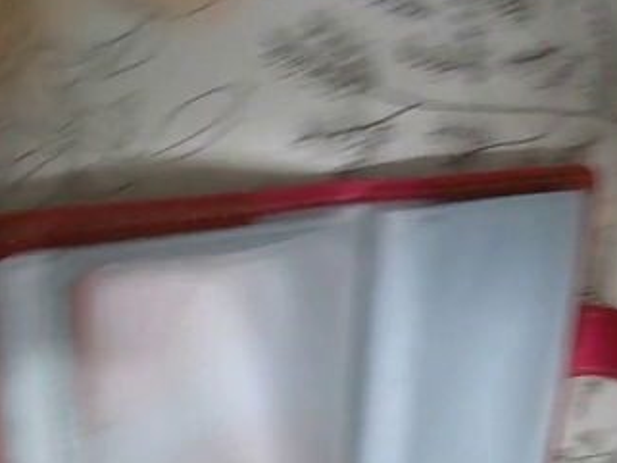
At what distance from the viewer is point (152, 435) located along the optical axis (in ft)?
0.418

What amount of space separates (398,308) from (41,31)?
3.31 inches

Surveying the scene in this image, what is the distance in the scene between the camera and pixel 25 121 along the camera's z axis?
4.53 inches

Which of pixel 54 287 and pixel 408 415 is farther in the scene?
pixel 408 415

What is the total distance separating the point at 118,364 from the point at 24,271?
21 millimetres

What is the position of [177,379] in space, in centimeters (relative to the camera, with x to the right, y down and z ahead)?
(-2.2, 2.6, 12.8)

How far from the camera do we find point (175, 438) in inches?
5.13

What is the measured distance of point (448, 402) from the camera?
17.2cm

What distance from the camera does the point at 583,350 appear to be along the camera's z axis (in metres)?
0.209

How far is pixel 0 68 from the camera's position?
4.40 inches

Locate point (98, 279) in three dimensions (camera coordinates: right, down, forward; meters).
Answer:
(-0.034, 0.008, 0.125)

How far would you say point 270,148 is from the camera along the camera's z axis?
5.50 inches

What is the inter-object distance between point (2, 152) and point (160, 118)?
2.5 centimetres

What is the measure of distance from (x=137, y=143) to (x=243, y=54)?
2.4cm

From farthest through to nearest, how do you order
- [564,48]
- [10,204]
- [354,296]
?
[564,48] → [354,296] → [10,204]

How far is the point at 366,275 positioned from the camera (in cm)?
14.7

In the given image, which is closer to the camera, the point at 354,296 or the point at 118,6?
the point at 118,6

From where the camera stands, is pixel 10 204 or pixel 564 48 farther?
pixel 564 48

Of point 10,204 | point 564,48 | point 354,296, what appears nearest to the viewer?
point 10,204

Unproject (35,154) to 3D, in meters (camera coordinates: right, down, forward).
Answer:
(-0.042, -0.012, 0.117)

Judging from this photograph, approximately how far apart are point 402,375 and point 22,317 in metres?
0.078

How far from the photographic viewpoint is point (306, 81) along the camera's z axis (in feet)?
0.461
